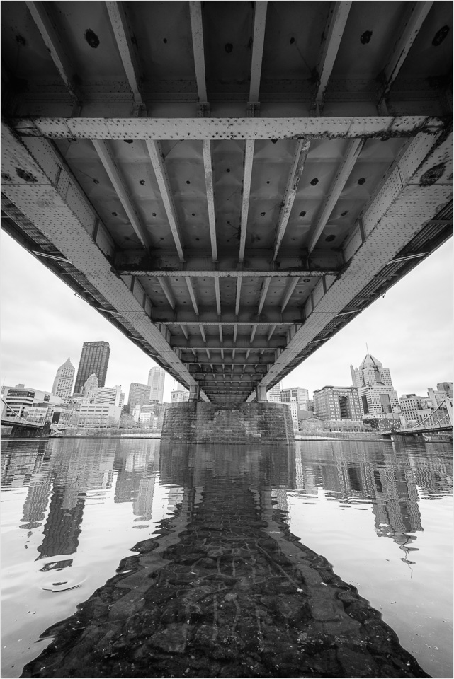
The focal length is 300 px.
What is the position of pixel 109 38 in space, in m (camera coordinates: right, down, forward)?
(-1.88, -4.81, 4.77)

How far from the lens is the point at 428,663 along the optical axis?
156cm

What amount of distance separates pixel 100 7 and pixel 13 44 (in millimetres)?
1680

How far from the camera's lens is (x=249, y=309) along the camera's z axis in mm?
14195

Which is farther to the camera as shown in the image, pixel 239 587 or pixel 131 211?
pixel 131 211

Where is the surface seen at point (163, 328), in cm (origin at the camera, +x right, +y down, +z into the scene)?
(-327, -56, 1532)

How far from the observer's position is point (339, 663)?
5.00ft

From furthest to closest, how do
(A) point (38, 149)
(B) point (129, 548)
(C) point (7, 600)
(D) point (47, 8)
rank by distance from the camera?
(A) point (38, 149) > (D) point (47, 8) > (B) point (129, 548) > (C) point (7, 600)

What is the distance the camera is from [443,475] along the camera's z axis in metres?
9.41

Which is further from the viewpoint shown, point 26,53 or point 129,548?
point 26,53

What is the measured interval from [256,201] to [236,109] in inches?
105

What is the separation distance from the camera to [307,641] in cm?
169

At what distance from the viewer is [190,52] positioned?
4.95 m

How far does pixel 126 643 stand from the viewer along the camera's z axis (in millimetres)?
1658

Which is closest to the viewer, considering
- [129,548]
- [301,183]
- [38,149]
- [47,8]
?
[129,548]

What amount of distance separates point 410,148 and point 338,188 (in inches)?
59.9

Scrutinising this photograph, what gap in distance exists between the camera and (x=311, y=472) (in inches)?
387

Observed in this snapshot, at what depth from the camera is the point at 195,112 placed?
5.19 m

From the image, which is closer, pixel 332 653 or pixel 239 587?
pixel 332 653

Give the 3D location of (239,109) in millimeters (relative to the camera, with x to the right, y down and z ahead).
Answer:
(221, -3987, 5184)

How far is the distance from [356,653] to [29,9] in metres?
7.89

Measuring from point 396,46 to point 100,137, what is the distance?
16.8 ft

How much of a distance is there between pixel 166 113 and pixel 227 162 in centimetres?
178
